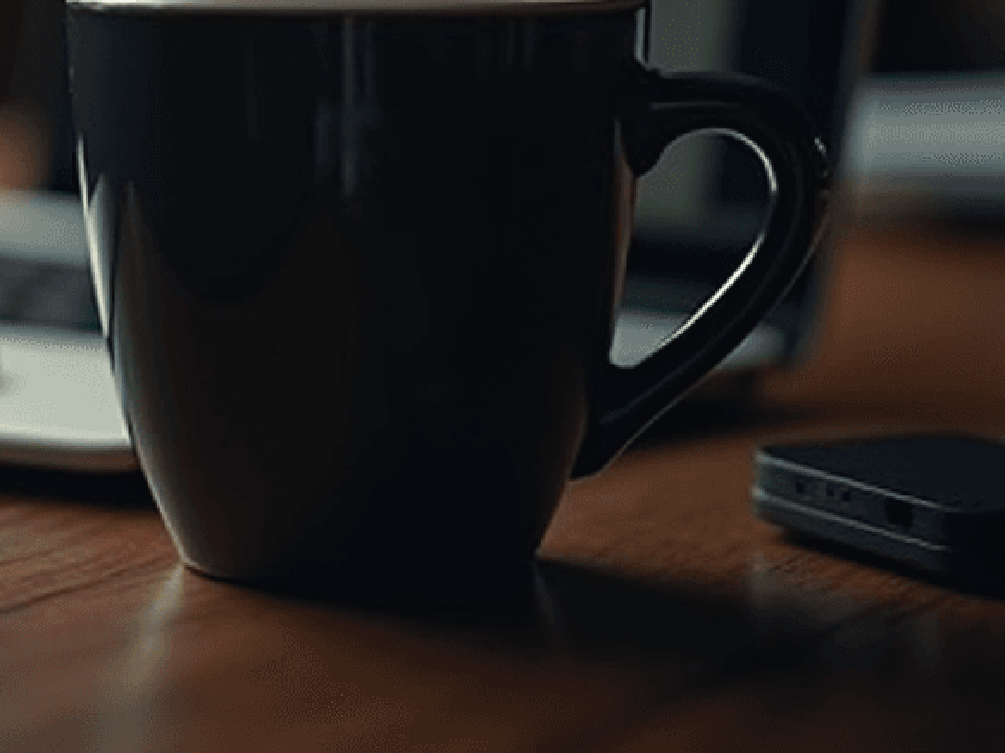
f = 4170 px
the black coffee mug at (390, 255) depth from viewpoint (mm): 739
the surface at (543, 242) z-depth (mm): 744
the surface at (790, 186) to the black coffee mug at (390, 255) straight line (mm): 79
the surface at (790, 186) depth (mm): 761
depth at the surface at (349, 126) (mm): 737
